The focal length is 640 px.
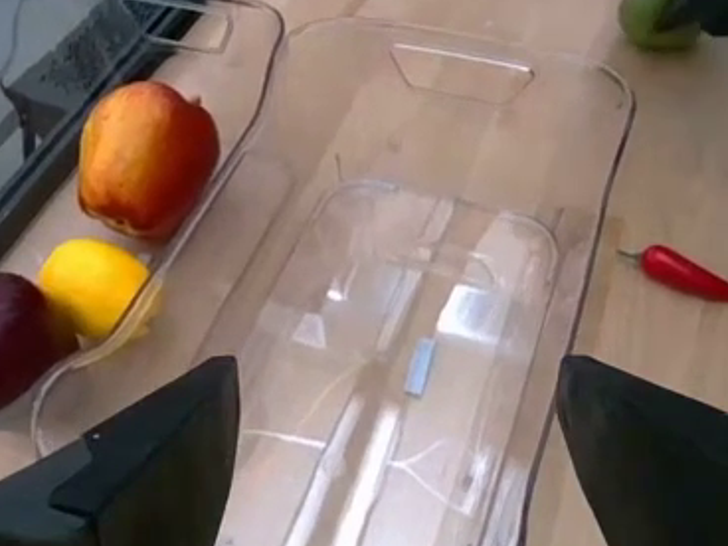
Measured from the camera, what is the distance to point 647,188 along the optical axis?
0.390 m

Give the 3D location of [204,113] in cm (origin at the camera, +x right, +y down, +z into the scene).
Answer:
(-9.4, -9.3, 37.4)

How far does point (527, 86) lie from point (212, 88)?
224 mm

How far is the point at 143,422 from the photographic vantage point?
0.081 m

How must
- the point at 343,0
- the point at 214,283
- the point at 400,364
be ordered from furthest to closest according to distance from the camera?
the point at 343,0 → the point at 214,283 → the point at 400,364

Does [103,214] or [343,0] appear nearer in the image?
[103,214]

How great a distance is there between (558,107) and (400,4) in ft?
0.539

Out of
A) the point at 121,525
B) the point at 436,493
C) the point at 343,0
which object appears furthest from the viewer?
the point at 343,0

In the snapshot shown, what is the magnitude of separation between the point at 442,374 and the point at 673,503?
0.254 metres

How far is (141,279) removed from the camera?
0.328 meters

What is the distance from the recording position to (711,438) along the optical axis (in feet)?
0.245

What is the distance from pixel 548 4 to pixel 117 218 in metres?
0.363

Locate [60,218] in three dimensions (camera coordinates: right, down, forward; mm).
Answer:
(-197, -35, 407)

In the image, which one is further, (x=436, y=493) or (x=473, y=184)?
(x=473, y=184)

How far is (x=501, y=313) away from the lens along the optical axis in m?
0.347

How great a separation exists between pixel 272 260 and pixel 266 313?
3.6 cm

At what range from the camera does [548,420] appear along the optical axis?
1.026 ft

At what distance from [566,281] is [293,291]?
0.152 m

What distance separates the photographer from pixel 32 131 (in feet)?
1.434

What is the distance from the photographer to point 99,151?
33.8 cm

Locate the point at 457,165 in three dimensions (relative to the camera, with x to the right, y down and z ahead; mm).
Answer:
(59, -68, 410)

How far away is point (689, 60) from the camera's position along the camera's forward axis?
17.92 inches

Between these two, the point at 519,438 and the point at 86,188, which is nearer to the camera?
the point at 519,438
